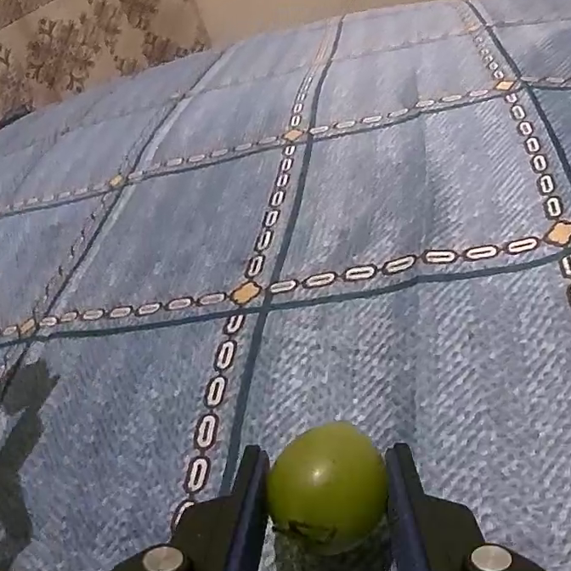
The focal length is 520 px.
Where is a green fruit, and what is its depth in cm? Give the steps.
Position in the image: (329, 481)
Edge pixels: (287, 535), (371, 442)
Size in the image = √((371 − 287)² + (535 − 442)²) = 125 px
Real size ≈ 2.7 cm
Distance = focal length × real size ÷ size in the image = 520 × 2.7 ÷ 125 = 11.2 cm
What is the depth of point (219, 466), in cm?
16.0
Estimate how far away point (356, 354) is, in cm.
17.6
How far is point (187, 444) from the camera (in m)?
0.169
